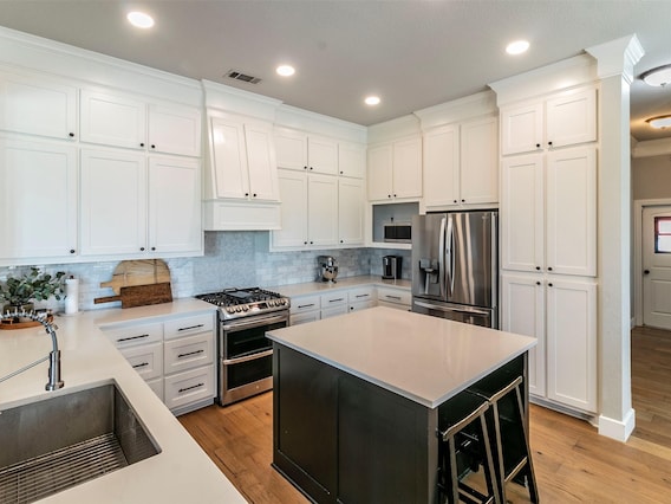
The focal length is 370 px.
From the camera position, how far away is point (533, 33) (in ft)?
8.24

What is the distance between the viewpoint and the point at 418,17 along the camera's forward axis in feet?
7.49

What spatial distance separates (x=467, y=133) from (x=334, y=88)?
4.54ft

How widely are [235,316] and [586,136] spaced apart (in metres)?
3.10

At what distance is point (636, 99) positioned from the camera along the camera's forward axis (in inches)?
152

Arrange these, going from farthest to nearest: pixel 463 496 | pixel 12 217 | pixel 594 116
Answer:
pixel 594 116
pixel 12 217
pixel 463 496

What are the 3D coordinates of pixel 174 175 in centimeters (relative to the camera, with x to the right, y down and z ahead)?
(-138, -65, 311)

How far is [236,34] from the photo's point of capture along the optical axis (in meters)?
2.43

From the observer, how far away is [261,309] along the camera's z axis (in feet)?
10.8

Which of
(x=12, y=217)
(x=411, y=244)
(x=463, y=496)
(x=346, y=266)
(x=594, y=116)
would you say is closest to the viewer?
(x=463, y=496)

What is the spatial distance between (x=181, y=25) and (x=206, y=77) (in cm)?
81

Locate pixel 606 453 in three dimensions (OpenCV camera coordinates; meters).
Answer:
(1.84, 1.37, 2.61)

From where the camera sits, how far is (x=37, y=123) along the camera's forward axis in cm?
245

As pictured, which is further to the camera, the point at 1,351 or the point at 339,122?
the point at 339,122

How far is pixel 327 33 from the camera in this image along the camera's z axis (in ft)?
8.03

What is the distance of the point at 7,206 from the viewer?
236 cm

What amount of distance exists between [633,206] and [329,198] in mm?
4904

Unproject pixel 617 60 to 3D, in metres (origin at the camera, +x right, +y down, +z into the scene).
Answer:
(1.95, -1.32, 2.66)

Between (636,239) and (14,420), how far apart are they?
7.50 m

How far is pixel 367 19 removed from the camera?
229 centimetres

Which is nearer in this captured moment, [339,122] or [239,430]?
[239,430]

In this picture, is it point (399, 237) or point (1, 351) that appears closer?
point (1, 351)

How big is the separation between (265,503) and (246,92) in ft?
10.6
